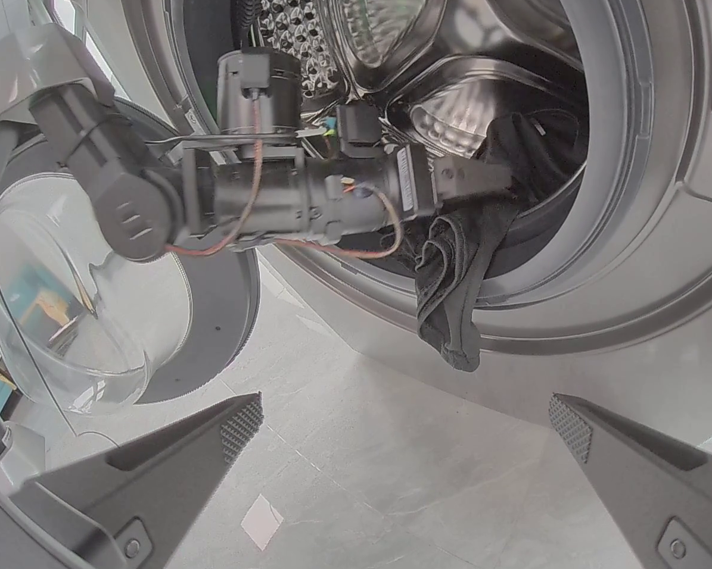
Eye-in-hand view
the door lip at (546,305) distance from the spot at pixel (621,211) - 90 millimetres
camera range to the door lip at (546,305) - 177 millimetres
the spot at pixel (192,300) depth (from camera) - 365 millimetres
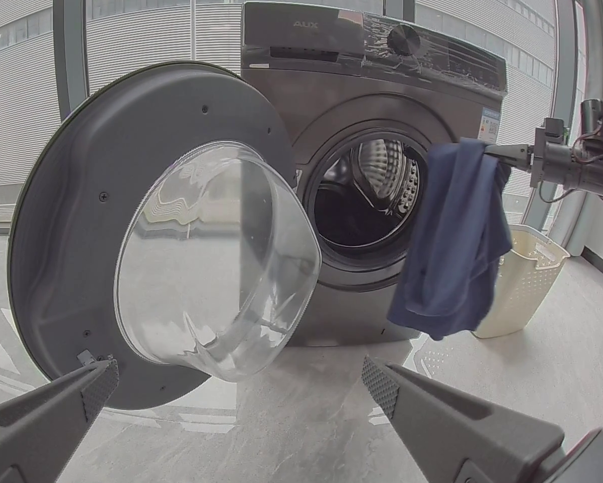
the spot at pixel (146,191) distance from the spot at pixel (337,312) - 611 millimetres
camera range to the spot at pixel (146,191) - 189 millimetres
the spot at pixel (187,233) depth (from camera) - 238 millimetres
